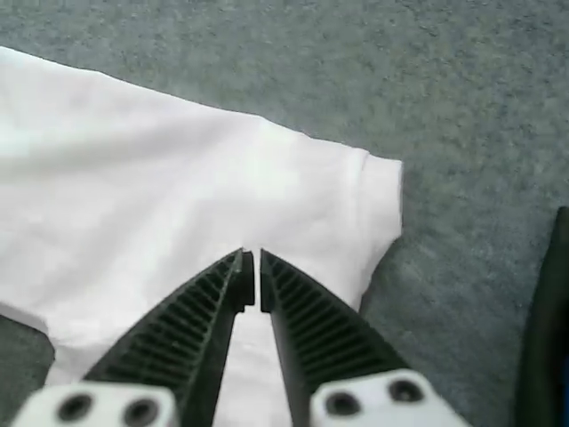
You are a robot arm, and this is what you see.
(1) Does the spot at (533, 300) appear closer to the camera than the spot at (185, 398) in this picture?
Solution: no
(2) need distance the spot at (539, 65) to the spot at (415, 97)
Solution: Best guess: 9.3 centimeters.
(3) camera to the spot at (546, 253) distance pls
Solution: Somewhere near 23.0 centimeters.
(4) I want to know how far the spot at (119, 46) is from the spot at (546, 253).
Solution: They're about 28.5 centimeters apart.
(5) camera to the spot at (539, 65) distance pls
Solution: 27.2 centimeters.
